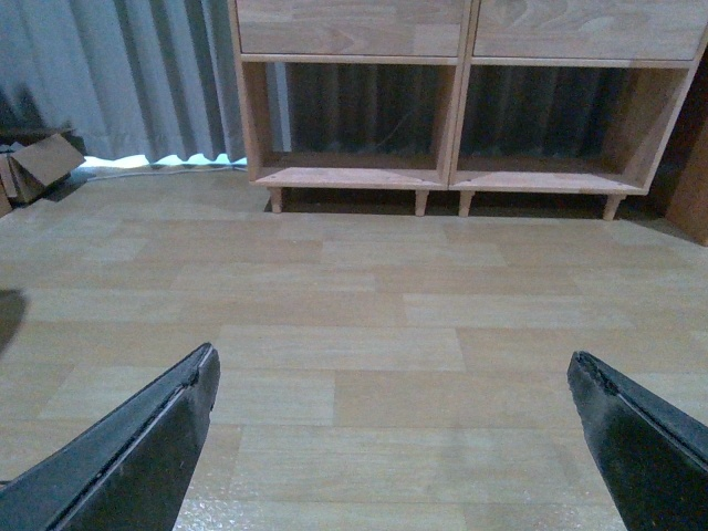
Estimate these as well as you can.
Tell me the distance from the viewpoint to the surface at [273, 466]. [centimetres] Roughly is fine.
I'd say 65 cm.
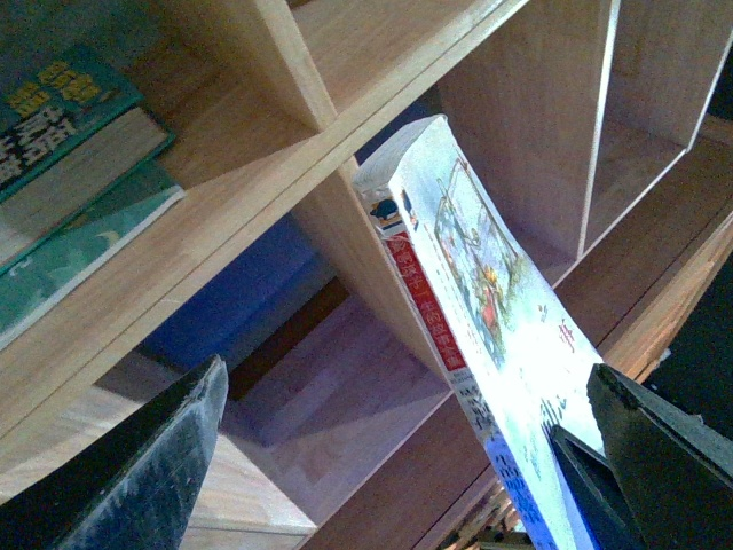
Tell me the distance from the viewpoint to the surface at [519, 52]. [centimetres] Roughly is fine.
I'd say 56 cm.
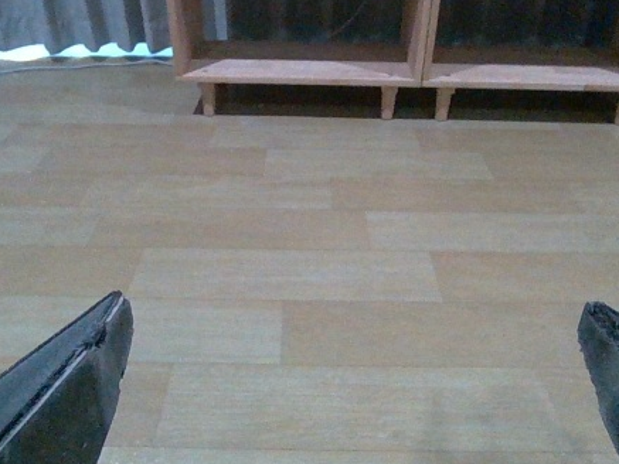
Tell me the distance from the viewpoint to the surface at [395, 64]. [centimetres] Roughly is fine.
I'd say 150 cm.
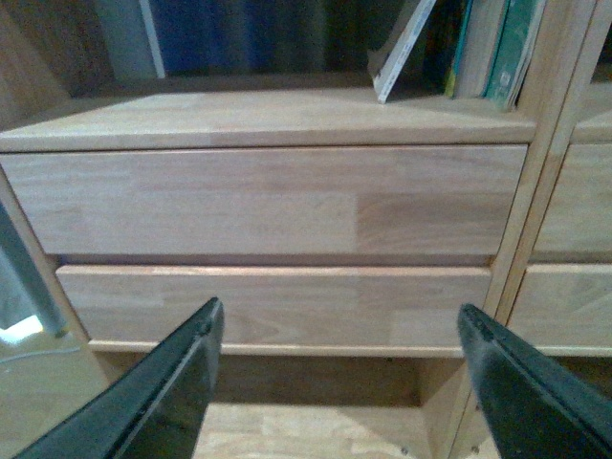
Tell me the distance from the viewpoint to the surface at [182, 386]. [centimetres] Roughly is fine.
I'd say 7 cm.
